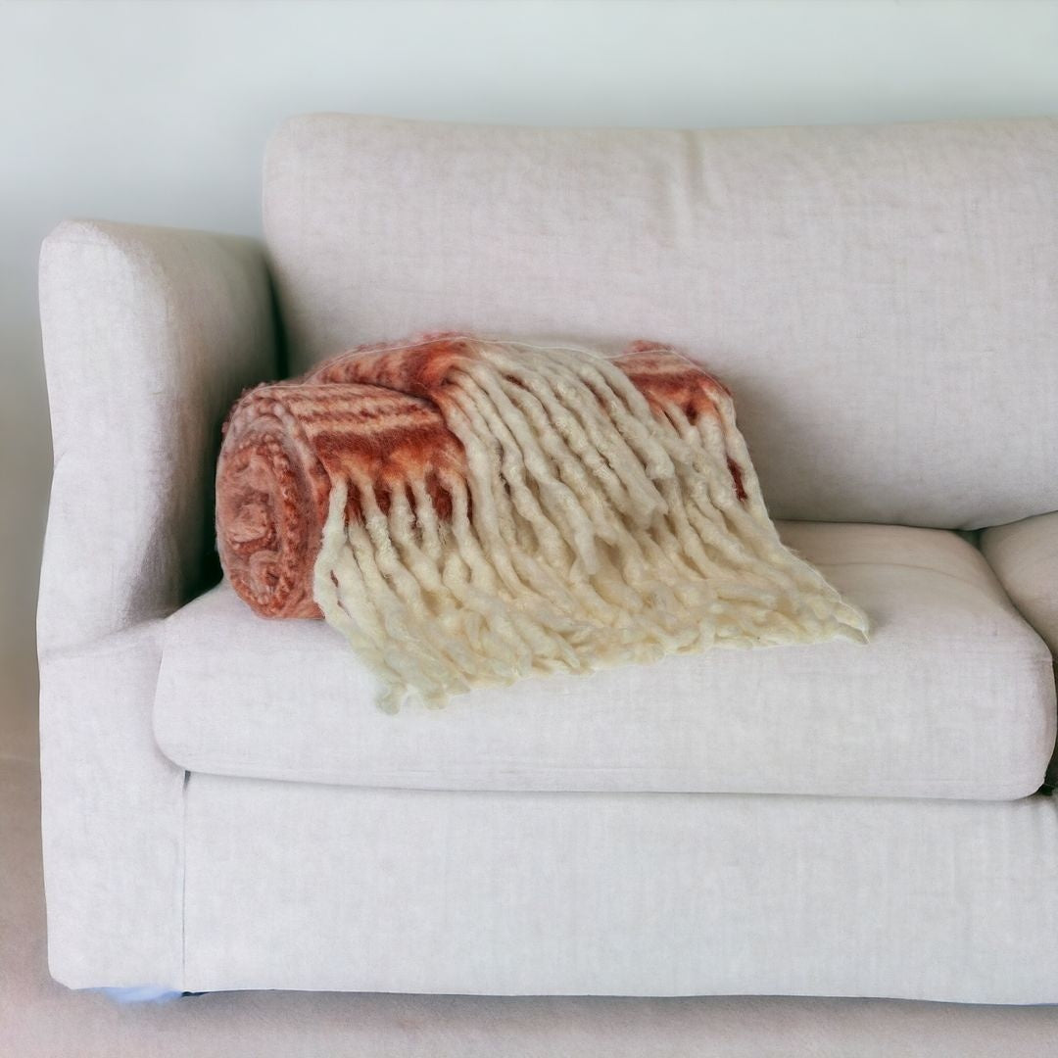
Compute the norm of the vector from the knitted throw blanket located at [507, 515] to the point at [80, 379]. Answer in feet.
roughly 1.2 ft
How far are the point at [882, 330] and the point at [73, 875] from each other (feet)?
roughly 3.0 ft
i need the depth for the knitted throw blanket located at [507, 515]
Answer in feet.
roughly 5.2 ft
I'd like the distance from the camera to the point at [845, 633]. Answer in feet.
roughly 5.0 ft
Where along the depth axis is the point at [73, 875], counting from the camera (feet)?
roughly 5.2 ft
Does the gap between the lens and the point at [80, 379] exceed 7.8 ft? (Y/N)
N
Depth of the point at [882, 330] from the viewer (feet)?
roughly 6.1 ft
